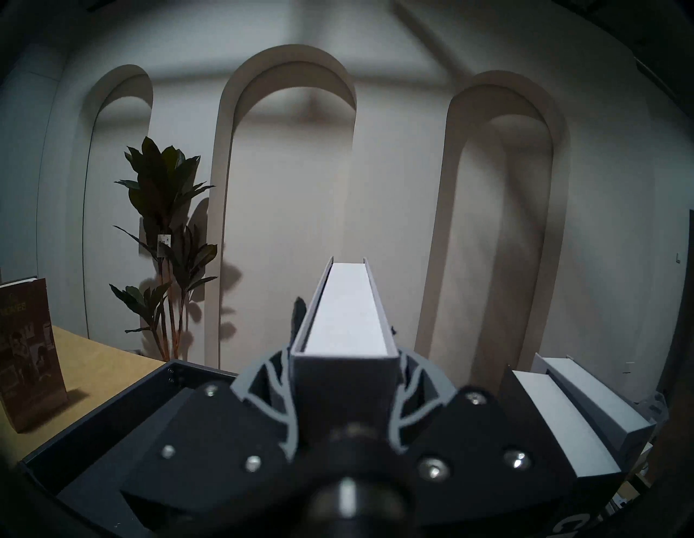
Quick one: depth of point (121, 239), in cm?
Approx. 171.8 cm.
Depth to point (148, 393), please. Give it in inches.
Approx. 15.4 in.
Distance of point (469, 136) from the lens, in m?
Approx. 1.520 m.
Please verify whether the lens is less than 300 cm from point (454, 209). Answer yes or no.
Yes.
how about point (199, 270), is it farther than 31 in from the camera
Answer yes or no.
Yes.
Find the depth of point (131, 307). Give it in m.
Approx. 1.342 m.
